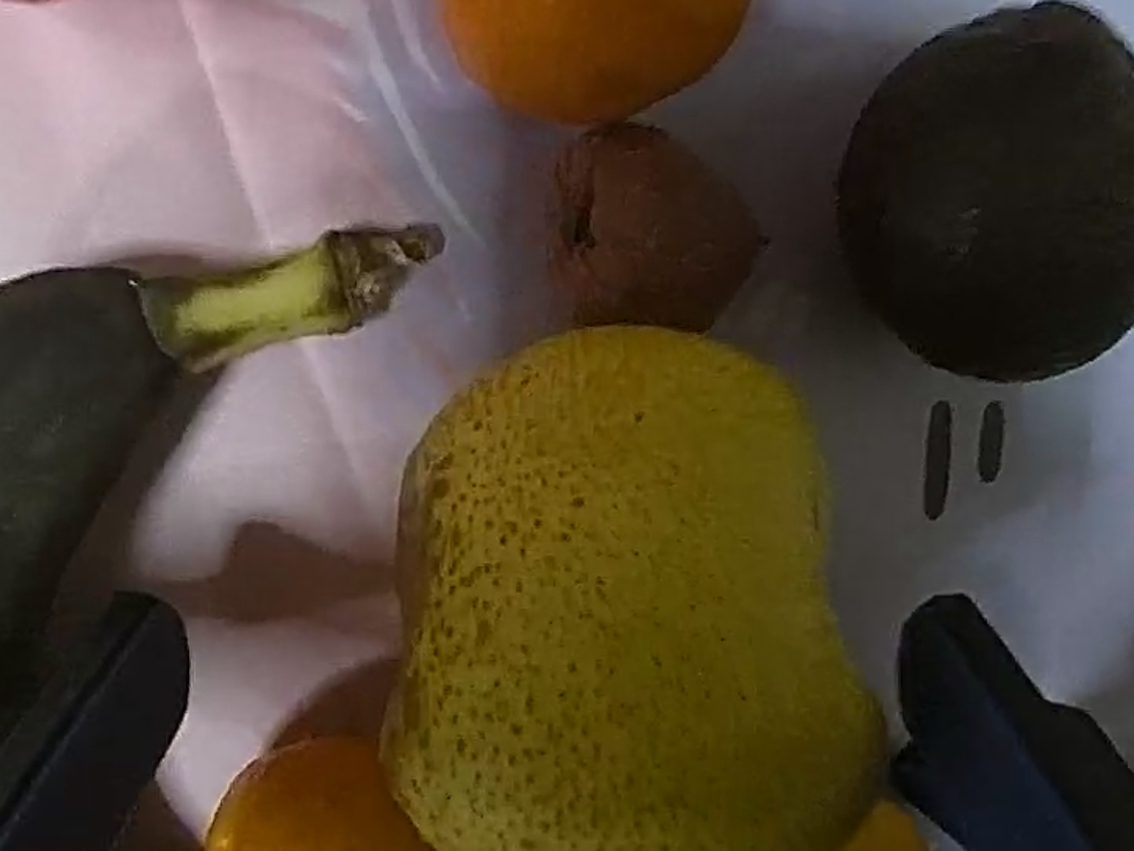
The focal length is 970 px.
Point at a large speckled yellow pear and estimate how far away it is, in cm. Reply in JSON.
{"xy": [631, 729], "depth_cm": 8.0}
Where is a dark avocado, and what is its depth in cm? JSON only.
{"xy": [1012, 171], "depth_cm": 11.7}
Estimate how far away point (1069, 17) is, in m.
0.130
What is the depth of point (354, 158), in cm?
13.8
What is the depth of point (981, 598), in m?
0.174
